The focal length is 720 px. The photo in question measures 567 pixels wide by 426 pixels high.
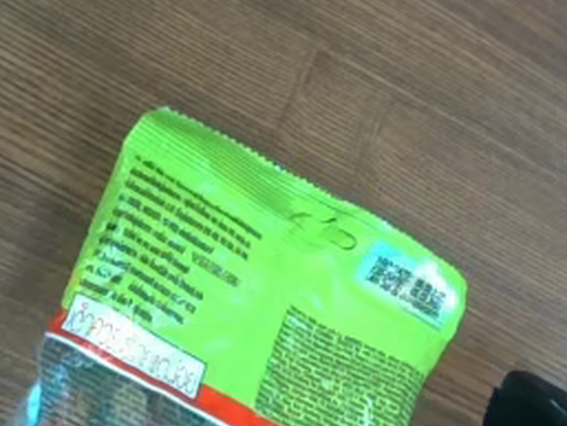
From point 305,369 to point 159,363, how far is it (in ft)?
0.171

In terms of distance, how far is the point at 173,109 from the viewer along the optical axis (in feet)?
0.826

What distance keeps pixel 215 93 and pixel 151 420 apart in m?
0.116

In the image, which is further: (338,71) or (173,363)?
(338,71)

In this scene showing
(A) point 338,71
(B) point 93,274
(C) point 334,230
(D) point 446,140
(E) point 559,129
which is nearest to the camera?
(B) point 93,274

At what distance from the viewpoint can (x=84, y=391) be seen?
20.5cm

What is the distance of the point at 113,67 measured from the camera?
0.243 metres

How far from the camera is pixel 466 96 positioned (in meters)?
0.315

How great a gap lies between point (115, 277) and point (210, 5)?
4.36 inches

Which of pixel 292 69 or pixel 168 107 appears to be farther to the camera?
pixel 292 69

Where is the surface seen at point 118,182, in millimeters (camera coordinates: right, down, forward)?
(-53, -10, 224)

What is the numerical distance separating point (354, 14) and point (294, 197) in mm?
89

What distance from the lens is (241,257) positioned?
0.243 metres

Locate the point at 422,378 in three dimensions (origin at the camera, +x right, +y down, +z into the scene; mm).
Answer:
(47, 58, 272)

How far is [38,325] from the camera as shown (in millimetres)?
223

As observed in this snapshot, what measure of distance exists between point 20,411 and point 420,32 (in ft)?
0.701

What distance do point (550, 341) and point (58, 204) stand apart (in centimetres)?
20.7

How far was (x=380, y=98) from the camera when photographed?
294 millimetres

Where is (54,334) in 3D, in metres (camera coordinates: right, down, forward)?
(-0.068, 0.036, 0.206)

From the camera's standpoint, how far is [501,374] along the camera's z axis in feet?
1.004

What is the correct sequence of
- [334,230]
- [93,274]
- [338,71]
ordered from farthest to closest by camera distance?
1. [338,71]
2. [334,230]
3. [93,274]

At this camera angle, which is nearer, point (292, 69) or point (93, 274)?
point (93, 274)

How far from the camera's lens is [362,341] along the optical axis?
0.262 m
